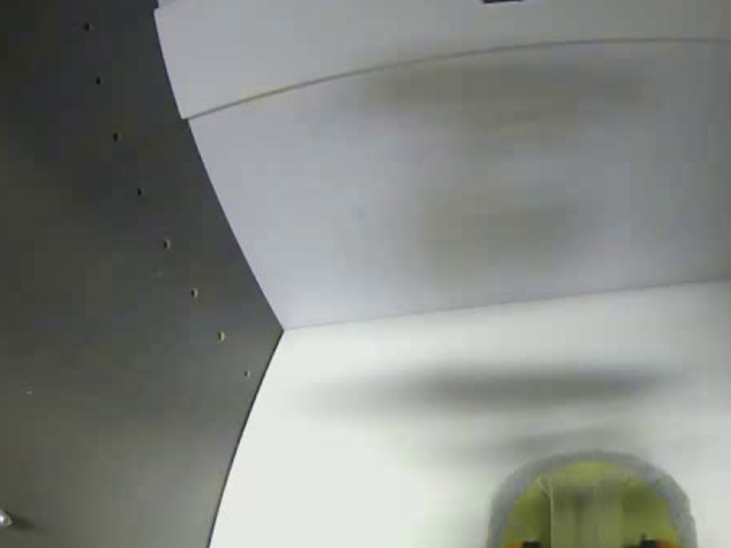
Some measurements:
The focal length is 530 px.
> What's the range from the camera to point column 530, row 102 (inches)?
8.7 in or so.
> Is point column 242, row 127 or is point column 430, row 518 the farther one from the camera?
Point column 242, row 127.
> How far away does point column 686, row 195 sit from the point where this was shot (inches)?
Point column 686, row 195 sits about 9.0 in away.
